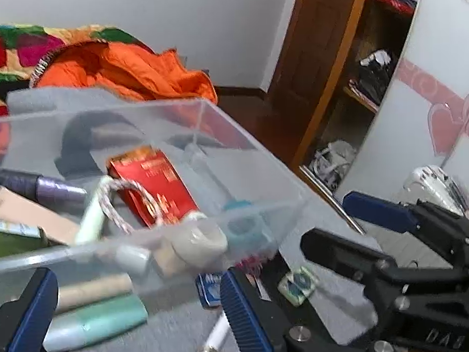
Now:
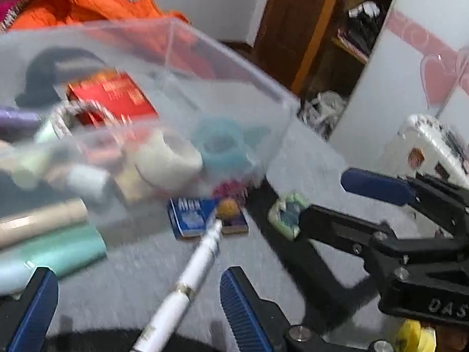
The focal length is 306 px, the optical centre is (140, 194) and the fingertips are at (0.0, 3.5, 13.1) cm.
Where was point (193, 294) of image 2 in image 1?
out of view
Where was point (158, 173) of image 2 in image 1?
[192, 255]
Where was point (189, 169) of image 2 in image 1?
[216, 250]
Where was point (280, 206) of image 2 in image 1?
[289, 278]
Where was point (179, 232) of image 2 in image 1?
[206, 302]
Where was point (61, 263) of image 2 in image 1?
[110, 327]
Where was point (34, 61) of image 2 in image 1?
[70, 124]
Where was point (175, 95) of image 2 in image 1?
[202, 170]
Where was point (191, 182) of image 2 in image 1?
[217, 259]
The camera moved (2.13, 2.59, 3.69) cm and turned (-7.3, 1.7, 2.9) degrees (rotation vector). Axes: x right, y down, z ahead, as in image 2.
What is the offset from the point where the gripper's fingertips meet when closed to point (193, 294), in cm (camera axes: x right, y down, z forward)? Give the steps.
Same point in image 1: out of view, so can't triangulate
Depth ≈ 14.9 cm
Right of the camera ≈ 2.7 cm
Down from the camera ≈ 5.1 cm
From the fingertips = (right, down, depth) − fingertips = (2.7, 5.1, 14.9) − (0.0, 3.5, 13.1) = (2.7, 1.6, 1.8) cm
Between the fingers? no
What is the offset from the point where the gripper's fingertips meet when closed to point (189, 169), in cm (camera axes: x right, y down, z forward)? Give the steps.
Same point in image 1: (216, 250)
Lens distortion: too large to triangulate
Depth ≈ 17.9 cm
Right of the camera = (x − centre x) × depth ÷ focal length = (189 − 140) × 17.9 ÷ 306 = 2.9 cm
Down from the camera = (y − centre y) × depth ÷ focal length = (169 − 194) × 17.9 ÷ 306 = -1.5 cm
From the fingertips = (right, down, depth) − fingertips = (2.9, -1.5, 17.9) − (0.0, 3.5, 13.1) = (2.9, -5.0, 4.8) cm
Between the fingers? no
